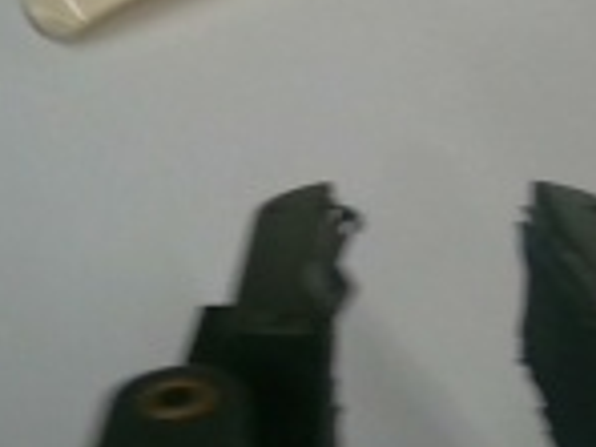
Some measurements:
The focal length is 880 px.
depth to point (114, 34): 19.3 cm.
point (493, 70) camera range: 17.6 cm.
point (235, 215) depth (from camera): 17.0 cm.
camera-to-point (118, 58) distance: 19.0 cm.
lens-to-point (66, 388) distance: 16.0 cm.
